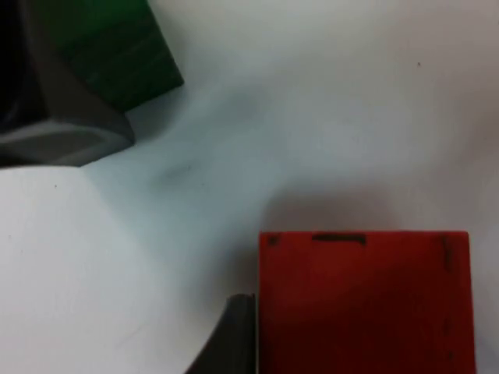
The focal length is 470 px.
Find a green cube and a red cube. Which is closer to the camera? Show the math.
Green cube: pixel (118, 55), depth: about 12.6 cm
Red cube: pixel (363, 304), depth: about 10.1 cm
Compare the depths: 10.1 < 12.6
Closer to the camera: red cube
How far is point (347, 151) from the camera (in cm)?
16.0
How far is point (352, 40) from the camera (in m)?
0.166
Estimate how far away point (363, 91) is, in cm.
16.3
